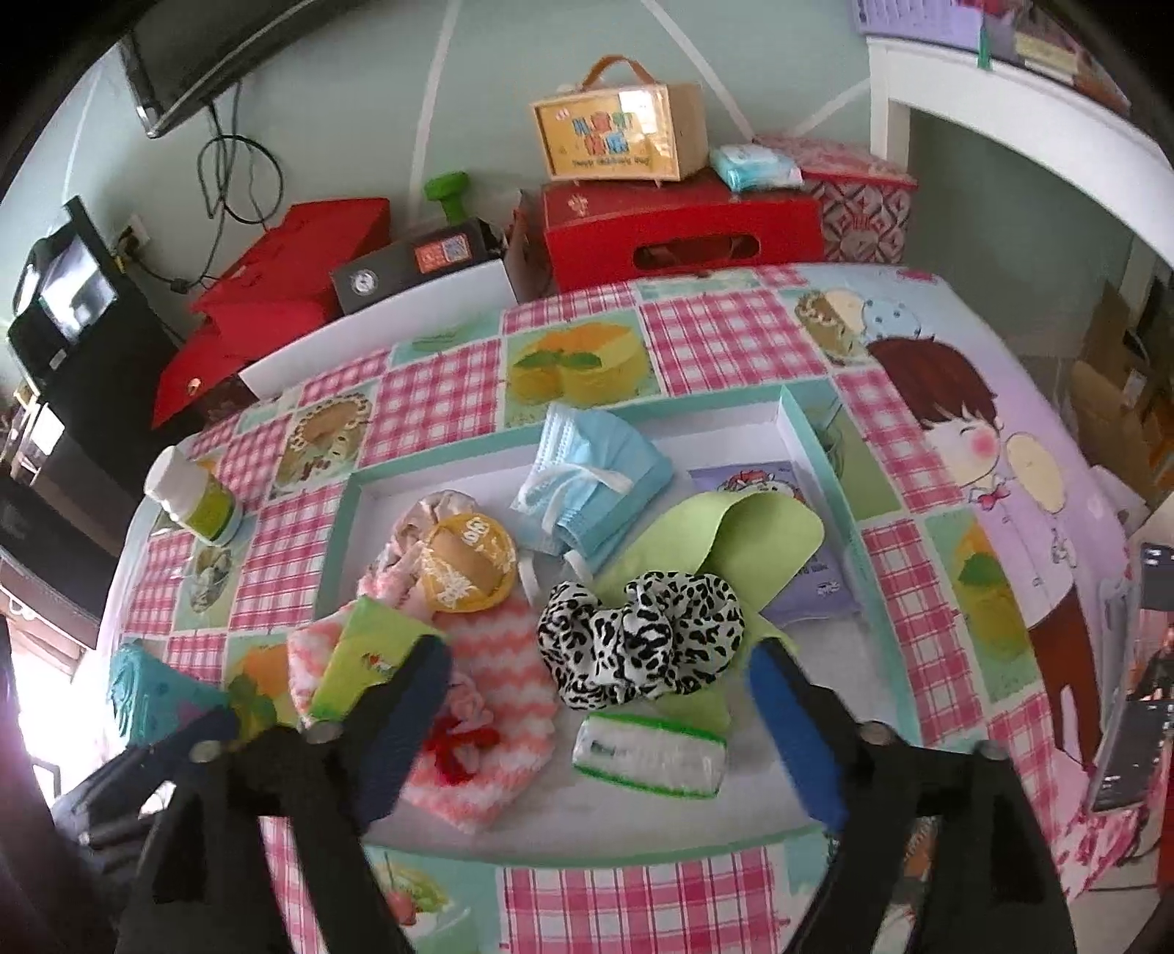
**If a robot that mixes up left and right were told to grab the one on the left in this view, which of the small green packet seen at (376, 641) or the leopard-print scrunchie would it grab?
A. the small green packet B. the leopard-print scrunchie**
B

**With x increasing rightward, is the step dx from the small green packet seen at (376, 641) to the image centre positive?
A. yes B. no**
A

